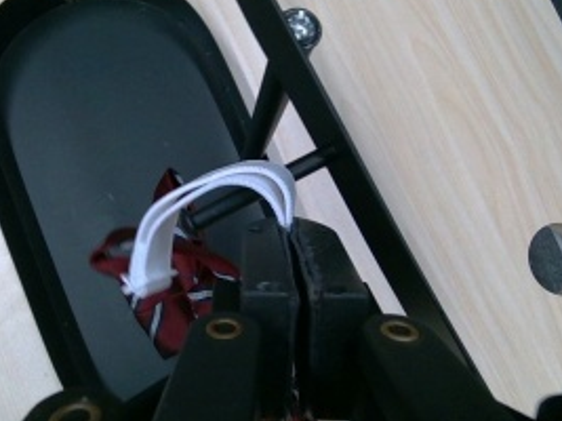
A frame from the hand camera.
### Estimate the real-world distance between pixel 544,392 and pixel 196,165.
Looks like 270 mm.

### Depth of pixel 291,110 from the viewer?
Looks like 311 mm.

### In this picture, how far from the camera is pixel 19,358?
Roughly 257 mm.

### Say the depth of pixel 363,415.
Somewhere near 74 mm.

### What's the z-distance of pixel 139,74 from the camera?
About 292 mm from the camera.

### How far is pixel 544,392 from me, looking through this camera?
Its depth is about 311 mm.

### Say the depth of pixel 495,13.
Somewhere near 349 mm.

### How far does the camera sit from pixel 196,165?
That's 289 mm.

